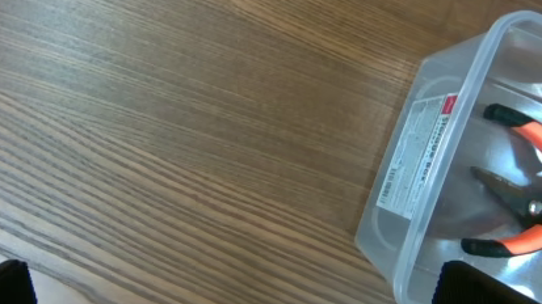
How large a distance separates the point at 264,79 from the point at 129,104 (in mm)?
101

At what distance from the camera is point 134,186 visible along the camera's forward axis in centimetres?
30.9

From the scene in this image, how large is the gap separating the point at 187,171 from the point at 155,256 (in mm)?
68

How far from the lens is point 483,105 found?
0.348m

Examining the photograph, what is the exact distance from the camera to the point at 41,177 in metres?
0.297

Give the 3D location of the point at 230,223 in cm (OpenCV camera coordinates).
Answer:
(-3.1, 5.4, 32.3)

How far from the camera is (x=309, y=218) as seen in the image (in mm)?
333

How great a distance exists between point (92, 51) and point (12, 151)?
9.2cm

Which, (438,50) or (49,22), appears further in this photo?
(438,50)

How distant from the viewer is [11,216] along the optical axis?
296mm

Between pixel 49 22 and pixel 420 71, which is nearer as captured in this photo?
pixel 49 22

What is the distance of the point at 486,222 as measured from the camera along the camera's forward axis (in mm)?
356

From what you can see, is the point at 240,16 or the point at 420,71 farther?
the point at 420,71

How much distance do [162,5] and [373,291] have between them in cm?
27.2

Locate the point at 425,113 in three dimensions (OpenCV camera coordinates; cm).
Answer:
(10.0, -2.6, 28.4)

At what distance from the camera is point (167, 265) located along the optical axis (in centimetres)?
31.8

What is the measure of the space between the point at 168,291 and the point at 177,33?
0.193 metres

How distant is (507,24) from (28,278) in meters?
0.252

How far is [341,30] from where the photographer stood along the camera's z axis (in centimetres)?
32.5

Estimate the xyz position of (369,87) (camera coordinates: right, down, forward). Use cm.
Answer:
(7.5, -5.0, 33.2)

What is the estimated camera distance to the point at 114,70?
300 millimetres
